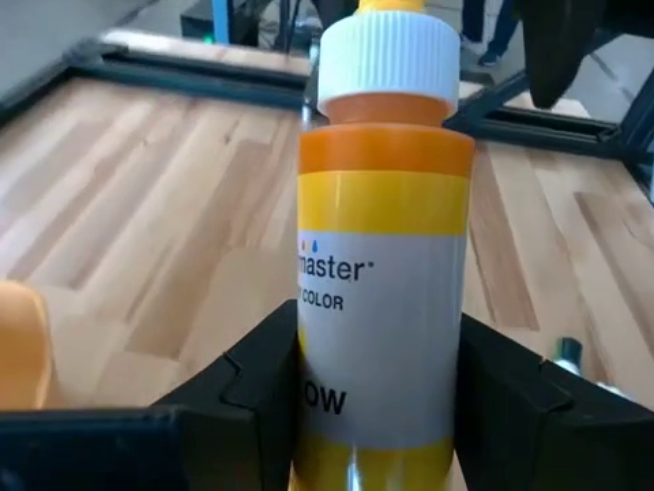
Q1. What distance is pixel [17, 37] from the camera at?
A) 180in B) 110in C) 294in
A1. B

Q2. What distance is pixel [361, 295] from the camera at?
A) 6in B) 3in
A2. B

Q3. What distance is pixel [162, 26] from the camera at?
A) 47in B) 122in C) 76in
A3. B

Q4. What distance is pixel [349, 132] from the camera at?
A) 3in B) 2in
A4. A

Q5. What distance is pixel [154, 49] from the camera at?
A) 26in B) 17in
A5. A

Q6. What distance is pixel [235, 356] from the camera at?
A) 3in B) 2in
A6. A

Q7. quick q: pixel [98, 431] under 0.5in from the cam?
A) No B) Yes
A7. A

